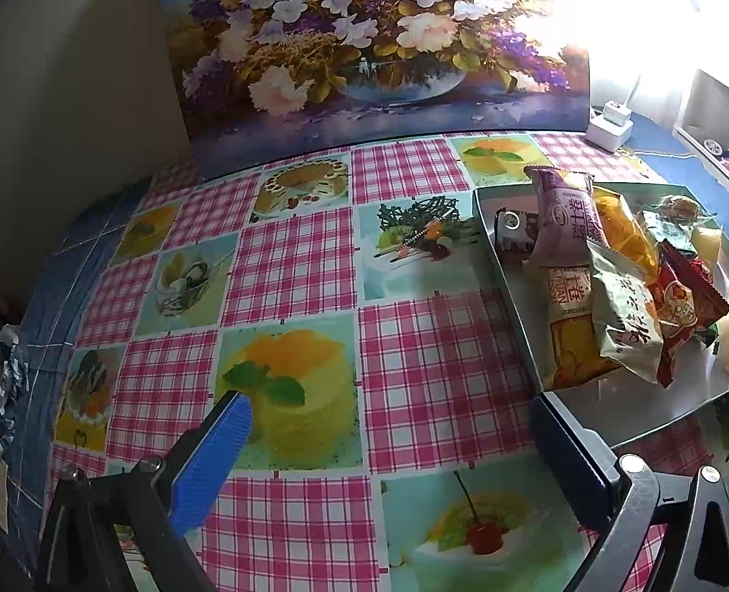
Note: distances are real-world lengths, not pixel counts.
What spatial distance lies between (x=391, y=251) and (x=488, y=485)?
198 mm

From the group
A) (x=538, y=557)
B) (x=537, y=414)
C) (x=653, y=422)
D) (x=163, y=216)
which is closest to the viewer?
(x=537, y=414)

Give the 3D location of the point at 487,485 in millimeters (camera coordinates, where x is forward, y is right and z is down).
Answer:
(160, 70, 111)

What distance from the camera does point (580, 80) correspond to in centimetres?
32.0

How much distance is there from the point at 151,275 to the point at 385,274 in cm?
27.8

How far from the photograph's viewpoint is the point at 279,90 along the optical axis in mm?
362

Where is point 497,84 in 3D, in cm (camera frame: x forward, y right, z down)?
(34.5, 17.0, -28.3)

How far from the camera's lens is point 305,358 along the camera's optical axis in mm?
234

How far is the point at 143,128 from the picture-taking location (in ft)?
1.501

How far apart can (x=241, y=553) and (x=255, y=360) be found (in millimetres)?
144

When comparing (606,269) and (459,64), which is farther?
(459,64)

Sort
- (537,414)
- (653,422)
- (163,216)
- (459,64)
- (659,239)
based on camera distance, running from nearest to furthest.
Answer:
1. (537,414)
2. (653,422)
3. (659,239)
4. (459,64)
5. (163,216)

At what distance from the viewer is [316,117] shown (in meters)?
0.387

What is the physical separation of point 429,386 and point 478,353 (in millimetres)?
41

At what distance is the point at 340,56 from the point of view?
334 mm

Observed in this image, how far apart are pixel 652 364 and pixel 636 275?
0.229ft

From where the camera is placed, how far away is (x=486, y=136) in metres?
0.380

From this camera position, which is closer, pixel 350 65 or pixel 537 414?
pixel 537 414

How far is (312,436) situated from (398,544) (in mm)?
88

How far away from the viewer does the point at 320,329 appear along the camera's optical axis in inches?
9.74

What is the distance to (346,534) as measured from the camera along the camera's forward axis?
157mm

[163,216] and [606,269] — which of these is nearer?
[606,269]

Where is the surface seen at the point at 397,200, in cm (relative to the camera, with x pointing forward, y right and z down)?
(32.0, 3.2, -9.6)
